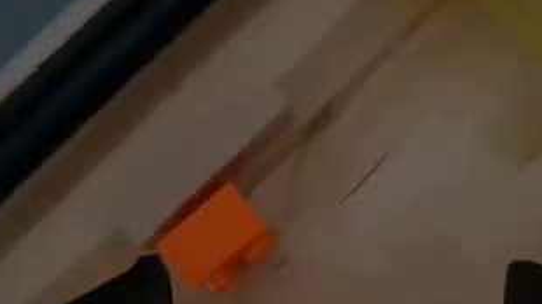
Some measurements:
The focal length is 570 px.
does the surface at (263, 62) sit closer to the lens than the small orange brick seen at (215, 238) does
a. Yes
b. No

b.

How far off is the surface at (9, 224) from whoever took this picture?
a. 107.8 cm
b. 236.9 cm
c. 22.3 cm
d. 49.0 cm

c.

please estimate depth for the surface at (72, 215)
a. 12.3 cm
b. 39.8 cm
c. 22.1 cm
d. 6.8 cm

c.

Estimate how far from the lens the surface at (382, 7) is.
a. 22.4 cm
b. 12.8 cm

a.

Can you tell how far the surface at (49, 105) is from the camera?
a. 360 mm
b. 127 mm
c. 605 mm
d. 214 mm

d.

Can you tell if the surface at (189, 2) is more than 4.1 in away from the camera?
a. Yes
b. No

a.

